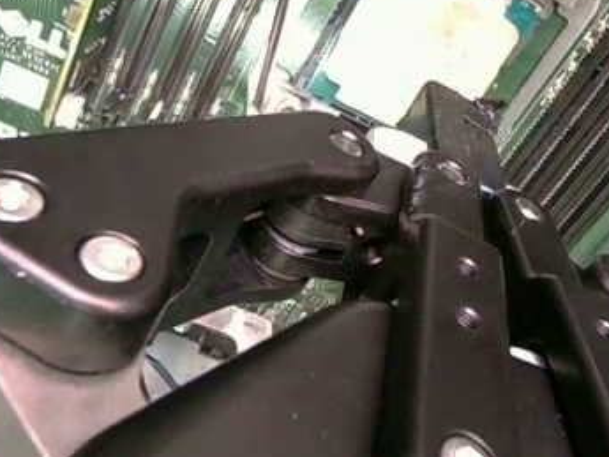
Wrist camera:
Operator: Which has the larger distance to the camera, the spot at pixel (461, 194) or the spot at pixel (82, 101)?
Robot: The spot at pixel (82, 101).
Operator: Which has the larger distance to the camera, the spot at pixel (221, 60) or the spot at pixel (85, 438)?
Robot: The spot at pixel (221, 60).
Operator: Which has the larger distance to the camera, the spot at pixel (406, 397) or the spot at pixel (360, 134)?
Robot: The spot at pixel (360, 134).
